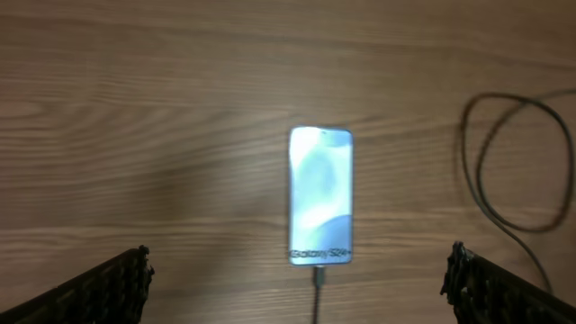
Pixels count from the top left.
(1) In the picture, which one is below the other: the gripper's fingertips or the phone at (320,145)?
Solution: the gripper's fingertips
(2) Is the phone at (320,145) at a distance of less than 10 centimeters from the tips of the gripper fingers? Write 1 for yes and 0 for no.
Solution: 0
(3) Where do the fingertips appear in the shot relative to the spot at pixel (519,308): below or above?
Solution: above
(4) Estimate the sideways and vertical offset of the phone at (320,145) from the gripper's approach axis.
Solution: right 3.7 centimeters, then down 6.0 centimeters
